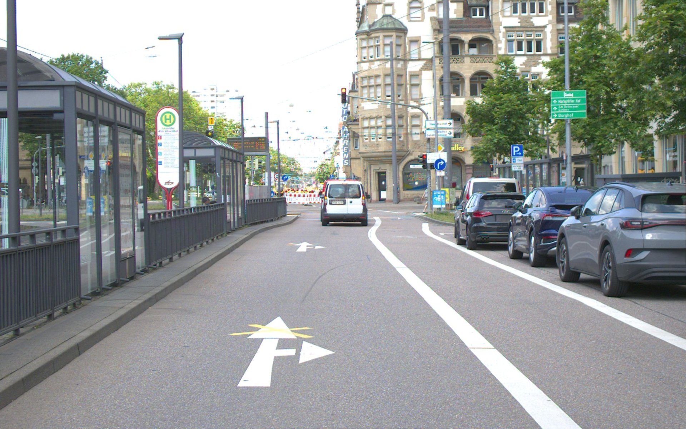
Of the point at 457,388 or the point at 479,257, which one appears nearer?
the point at 457,388

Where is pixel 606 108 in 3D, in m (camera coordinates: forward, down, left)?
(39.21, -3.23, -8.52)

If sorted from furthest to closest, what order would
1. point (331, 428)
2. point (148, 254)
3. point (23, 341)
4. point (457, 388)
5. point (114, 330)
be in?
point (148, 254) > point (114, 330) > point (23, 341) > point (457, 388) > point (331, 428)

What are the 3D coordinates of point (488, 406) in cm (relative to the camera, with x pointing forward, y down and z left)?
(859, 137, -104)

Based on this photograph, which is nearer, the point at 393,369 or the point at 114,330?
the point at 393,369

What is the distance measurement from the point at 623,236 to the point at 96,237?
7061mm

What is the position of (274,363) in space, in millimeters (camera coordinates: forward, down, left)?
(10607, 1319, 577)

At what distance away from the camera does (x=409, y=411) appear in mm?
8378

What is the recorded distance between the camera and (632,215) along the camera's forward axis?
16.6 m

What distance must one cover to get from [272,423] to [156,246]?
11846 mm

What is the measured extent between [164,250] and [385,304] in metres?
5.52

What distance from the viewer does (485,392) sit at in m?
9.10

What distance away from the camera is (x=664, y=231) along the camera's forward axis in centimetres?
1623

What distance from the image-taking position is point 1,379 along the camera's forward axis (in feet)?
29.3

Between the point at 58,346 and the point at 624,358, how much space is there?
5.05m

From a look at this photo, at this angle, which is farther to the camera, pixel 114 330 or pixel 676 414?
pixel 114 330

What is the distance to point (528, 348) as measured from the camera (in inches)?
458

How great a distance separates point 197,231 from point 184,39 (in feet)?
13.4

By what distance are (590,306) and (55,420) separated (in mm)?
9121

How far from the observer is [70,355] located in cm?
1029

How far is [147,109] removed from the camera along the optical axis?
60.8ft

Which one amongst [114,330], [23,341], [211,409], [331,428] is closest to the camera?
[331,428]

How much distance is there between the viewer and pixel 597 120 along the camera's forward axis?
127 feet
